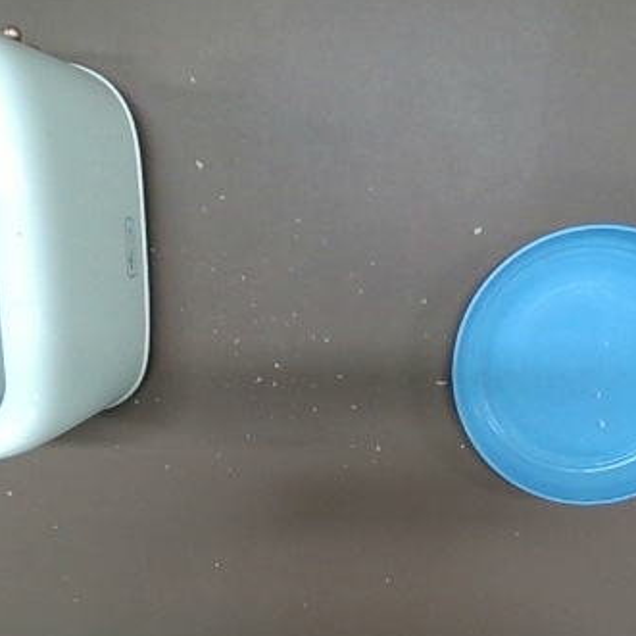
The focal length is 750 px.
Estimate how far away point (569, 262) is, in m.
0.512
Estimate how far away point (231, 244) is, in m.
0.521
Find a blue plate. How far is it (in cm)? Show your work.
Pixel: (594, 367)
Endpoints: (595, 225), (595, 502)
Apparent size = 502 - 225 = 277 px
True size ~ 19.8 cm
Depth = focal length * true size / apparent size = 750 * 19.8 / 277 = 53.6 cm
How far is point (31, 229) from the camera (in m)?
0.366
